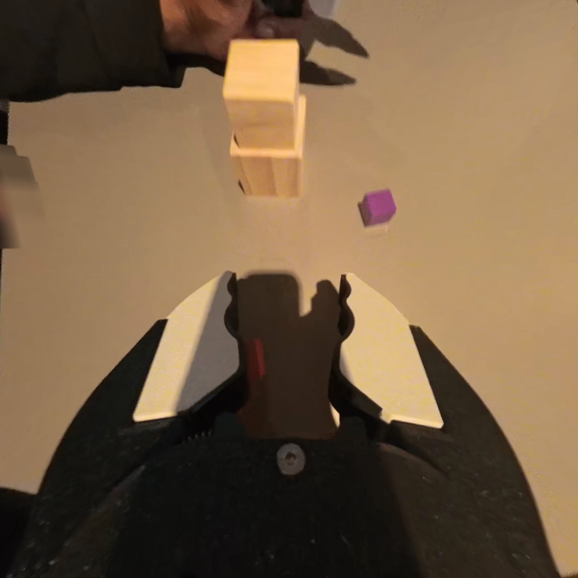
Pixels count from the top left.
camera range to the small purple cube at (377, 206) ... 18.8 cm
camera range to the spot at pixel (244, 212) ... 21.5 cm
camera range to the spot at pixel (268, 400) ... 18.3 cm
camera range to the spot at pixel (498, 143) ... 21.5 cm
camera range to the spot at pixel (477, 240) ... 19.9 cm
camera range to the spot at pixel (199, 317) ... 9.0 cm
